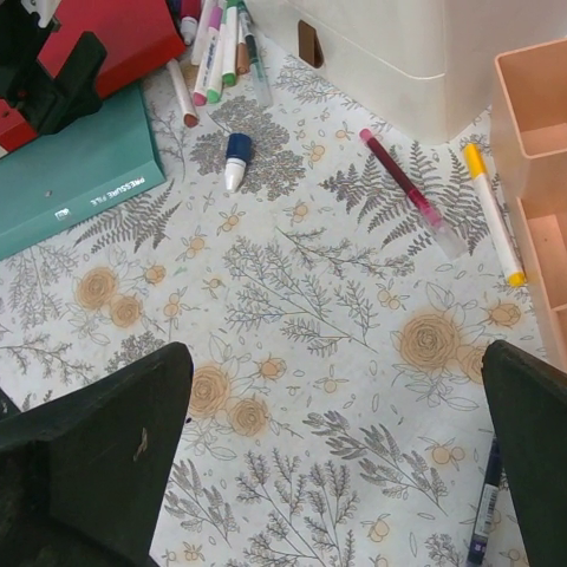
1. Would the purple pen at (454,247) be cut away before the middle if you cropped the photo bit by bit from its right side?
yes
2. Which vertical edge of the picture, left or right, is furthest from the yellow-ended marker at (475,162)?
left
